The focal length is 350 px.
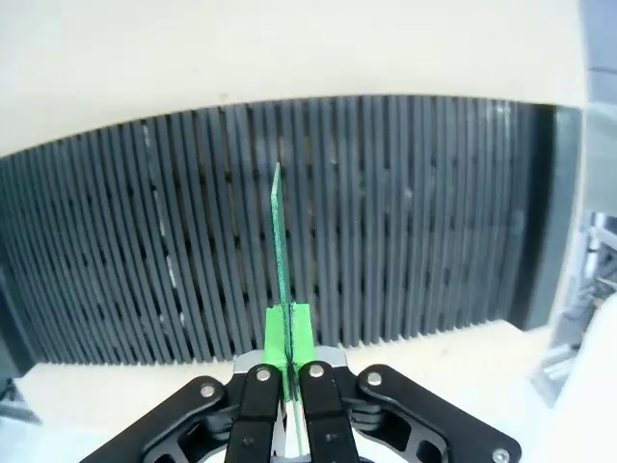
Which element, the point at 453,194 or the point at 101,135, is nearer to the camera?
the point at 101,135

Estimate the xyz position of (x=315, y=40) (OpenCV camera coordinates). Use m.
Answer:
(0.003, -0.123, 0.193)

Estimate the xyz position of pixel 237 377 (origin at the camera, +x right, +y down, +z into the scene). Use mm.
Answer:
(-23, 43, 102)

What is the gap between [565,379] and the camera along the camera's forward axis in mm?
361

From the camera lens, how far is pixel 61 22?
0.534 ft

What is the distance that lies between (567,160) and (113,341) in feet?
1.176

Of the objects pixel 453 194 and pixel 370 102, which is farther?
pixel 453 194

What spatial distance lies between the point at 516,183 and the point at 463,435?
19.9 centimetres

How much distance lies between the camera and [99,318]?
0.220 metres

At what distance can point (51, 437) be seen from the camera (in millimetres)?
281

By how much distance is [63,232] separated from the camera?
0.195 metres

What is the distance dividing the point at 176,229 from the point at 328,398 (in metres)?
0.153

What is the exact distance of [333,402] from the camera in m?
0.088

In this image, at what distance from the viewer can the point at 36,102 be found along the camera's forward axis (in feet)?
0.589

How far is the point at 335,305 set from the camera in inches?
9.23

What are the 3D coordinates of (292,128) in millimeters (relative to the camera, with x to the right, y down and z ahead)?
(-11, -64, 194)

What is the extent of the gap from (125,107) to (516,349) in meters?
0.407

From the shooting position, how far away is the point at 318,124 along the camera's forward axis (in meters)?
0.193

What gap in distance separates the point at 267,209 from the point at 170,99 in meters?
0.095

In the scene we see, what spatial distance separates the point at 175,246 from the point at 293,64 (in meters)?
0.136

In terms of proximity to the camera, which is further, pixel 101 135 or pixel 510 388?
pixel 510 388
